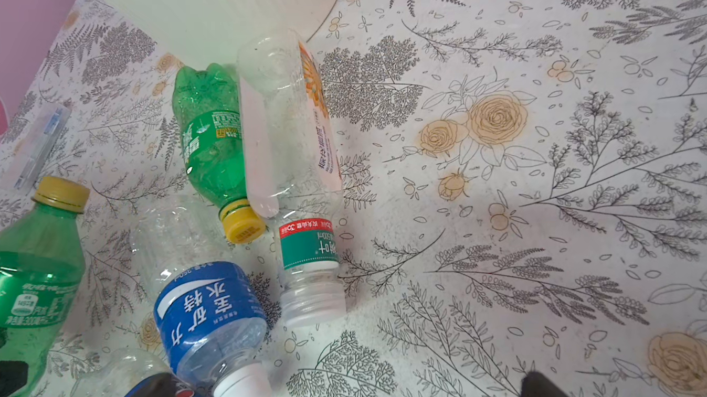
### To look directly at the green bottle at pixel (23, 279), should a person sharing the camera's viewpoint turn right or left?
left

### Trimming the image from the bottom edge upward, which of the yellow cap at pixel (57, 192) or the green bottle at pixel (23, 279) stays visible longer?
the yellow cap

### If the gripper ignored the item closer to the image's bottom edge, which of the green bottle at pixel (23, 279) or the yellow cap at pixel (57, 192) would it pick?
the yellow cap

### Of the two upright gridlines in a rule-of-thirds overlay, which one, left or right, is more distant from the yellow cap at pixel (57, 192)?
right

